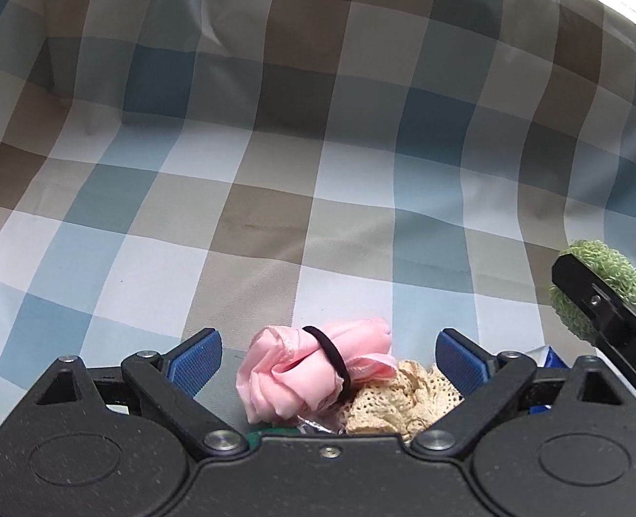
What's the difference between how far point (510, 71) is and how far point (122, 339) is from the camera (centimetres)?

5.9 cm.

